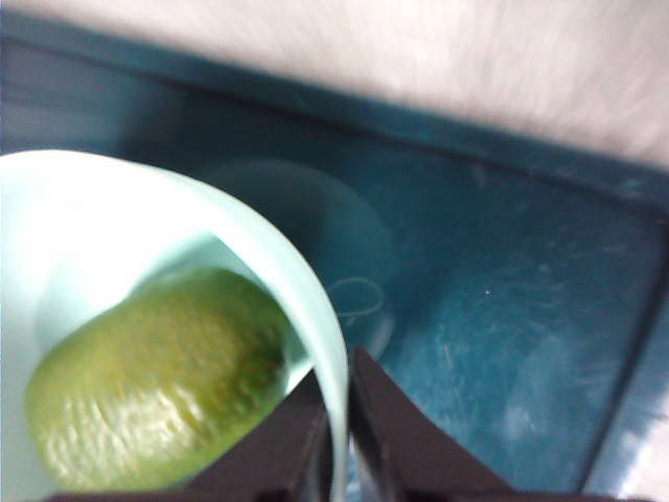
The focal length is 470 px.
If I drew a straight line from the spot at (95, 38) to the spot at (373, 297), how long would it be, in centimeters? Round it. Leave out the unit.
13
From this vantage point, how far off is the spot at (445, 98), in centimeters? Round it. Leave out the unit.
14
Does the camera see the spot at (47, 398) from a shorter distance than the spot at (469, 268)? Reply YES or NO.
YES
